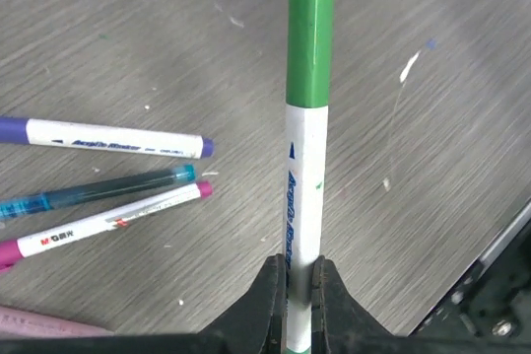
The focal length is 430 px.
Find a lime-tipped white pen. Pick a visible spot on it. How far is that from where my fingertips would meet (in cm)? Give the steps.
Where the fingertips would meet: pixel (297, 270), depth ≈ 14.9 cm
Lime-tipped white pen: pixel (308, 24), depth ≈ 11.0 cm
Ahead = object depth − fingertip depth = 11.0 − 14.9 = -3.9 cm
Right of the fingertips ≈ 0.4 cm
Down from the fingertips ≈ -6.8 cm
Straight-line distance = √(ahead² + right² + down²) = √((-3.9)² + 0.4² + (-6.8)²) = 7.8 cm
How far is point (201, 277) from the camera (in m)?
0.250
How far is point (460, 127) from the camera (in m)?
0.331
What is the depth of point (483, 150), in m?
0.340
